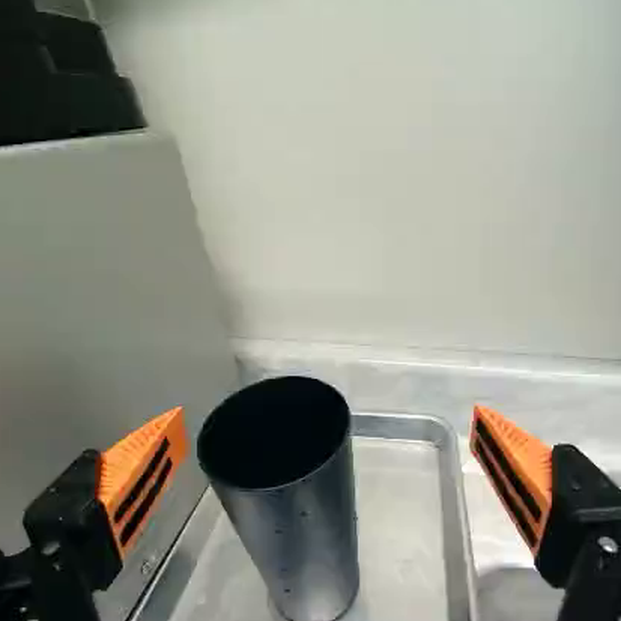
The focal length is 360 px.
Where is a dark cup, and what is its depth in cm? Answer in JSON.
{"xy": [316, 537], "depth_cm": 20.1}
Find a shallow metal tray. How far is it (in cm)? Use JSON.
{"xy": [409, 596], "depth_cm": 27.2}
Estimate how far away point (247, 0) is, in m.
0.279
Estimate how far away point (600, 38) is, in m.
0.239
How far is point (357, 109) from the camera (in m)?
0.298
